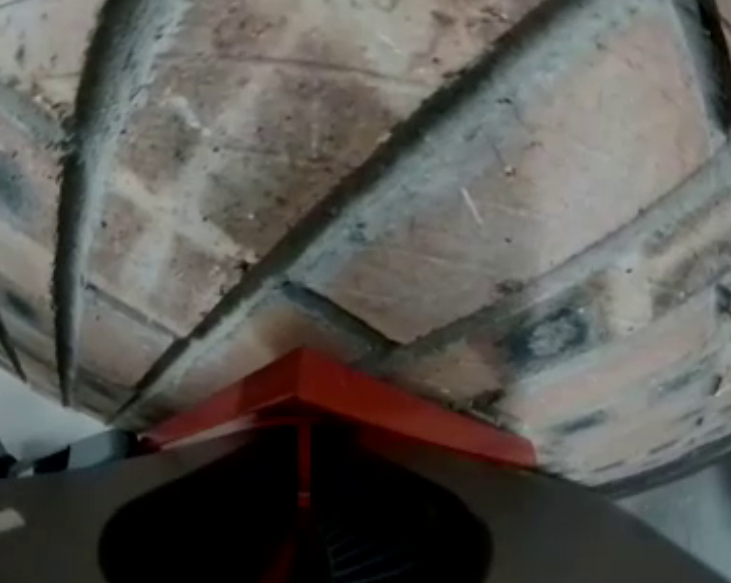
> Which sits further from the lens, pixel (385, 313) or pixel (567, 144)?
pixel (385, 313)
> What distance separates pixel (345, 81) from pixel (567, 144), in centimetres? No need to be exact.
around 5 centimetres
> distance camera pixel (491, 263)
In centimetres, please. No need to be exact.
around 8 centimetres
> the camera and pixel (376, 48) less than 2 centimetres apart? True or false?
false
